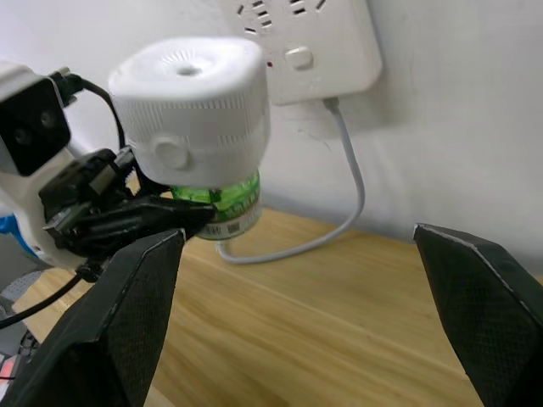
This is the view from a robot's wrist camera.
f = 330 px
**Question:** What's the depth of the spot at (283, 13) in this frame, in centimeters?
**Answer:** 19.6 cm from the camera.

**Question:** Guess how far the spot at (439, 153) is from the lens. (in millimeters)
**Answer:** It's about 259 mm away.

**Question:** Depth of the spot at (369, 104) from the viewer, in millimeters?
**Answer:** I'd say 254 mm.

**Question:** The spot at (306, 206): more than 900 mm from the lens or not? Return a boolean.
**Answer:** False

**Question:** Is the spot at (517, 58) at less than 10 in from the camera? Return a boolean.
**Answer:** True

